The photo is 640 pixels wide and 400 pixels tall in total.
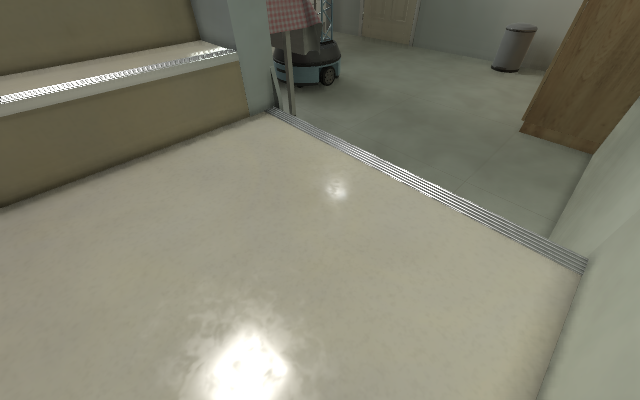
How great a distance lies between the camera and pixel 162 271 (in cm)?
49.3

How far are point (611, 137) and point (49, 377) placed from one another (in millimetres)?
2066

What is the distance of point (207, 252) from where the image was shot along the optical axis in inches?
20.61

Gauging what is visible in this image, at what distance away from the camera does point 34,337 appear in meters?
0.409

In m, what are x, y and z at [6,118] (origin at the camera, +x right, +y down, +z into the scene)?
(-0.668, -0.174, 0.568)

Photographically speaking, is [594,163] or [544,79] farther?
[544,79]

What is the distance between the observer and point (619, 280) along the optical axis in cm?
34.2

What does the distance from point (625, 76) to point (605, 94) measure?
0.097 metres

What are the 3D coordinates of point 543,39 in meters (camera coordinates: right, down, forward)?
(2.107, -1.513, 2.510)

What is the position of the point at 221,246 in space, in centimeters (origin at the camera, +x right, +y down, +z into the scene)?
(-19.7, 9.3, 53.4)

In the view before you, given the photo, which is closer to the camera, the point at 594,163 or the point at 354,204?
the point at 354,204

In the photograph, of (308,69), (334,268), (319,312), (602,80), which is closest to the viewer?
(319,312)

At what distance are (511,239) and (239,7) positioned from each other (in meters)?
0.922

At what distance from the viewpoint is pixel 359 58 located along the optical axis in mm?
3032

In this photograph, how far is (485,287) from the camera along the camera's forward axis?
1.508 feet

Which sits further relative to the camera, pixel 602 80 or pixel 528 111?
pixel 528 111

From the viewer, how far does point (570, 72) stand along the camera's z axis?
1427 mm

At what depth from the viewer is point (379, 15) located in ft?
11.609

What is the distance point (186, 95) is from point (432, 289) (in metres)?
0.822

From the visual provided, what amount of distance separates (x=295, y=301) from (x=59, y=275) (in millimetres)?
441

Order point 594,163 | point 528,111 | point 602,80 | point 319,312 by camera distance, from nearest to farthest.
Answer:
point 319,312 → point 594,163 → point 602,80 → point 528,111

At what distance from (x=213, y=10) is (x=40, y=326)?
0.884 metres

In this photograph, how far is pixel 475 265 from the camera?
49.2cm
